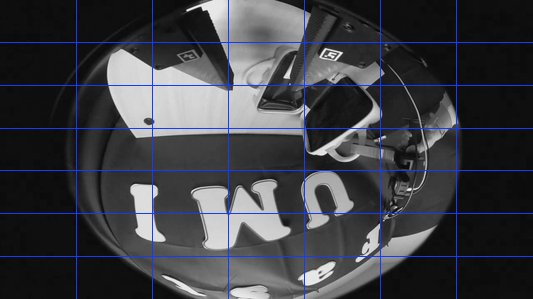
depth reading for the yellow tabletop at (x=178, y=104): 430 millimeters
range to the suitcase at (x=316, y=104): 486 millimeters
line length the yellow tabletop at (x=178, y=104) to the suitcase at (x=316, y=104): 562 millimeters
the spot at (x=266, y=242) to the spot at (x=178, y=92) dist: 737 millimeters
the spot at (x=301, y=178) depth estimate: 616 millimeters
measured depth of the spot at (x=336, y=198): 568 millimeters
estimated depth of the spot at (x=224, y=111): 557 millimeters
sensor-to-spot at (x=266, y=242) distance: 385 millimeters
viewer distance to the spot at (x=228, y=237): 365 millimeters
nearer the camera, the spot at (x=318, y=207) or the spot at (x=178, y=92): the spot at (x=178, y=92)
